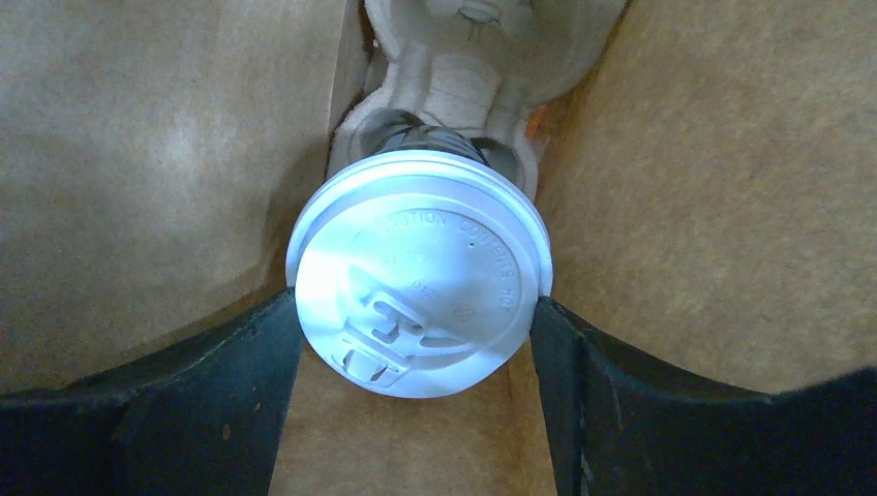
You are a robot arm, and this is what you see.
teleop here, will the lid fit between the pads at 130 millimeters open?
yes

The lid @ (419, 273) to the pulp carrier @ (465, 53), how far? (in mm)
about 124 millimeters

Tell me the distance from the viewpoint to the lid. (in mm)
about 133 millimeters

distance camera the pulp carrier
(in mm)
about 207 millimeters

